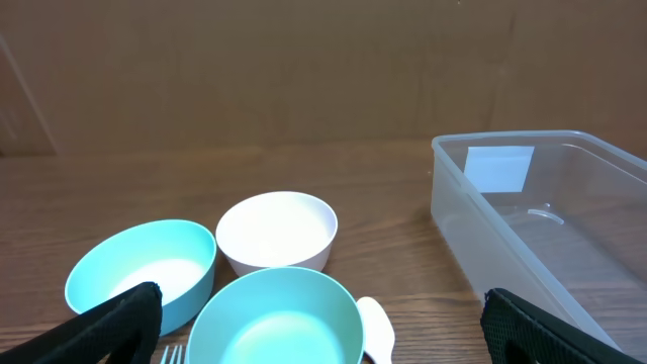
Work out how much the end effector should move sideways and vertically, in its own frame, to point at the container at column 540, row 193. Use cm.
27.6 cm to the right; 12.3 cm down
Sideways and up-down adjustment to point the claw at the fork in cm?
11.9 cm to the left; 16.4 cm down
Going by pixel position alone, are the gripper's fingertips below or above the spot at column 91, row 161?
below
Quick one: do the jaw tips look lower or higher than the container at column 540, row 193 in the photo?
lower
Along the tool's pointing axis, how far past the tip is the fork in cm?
10.6 cm
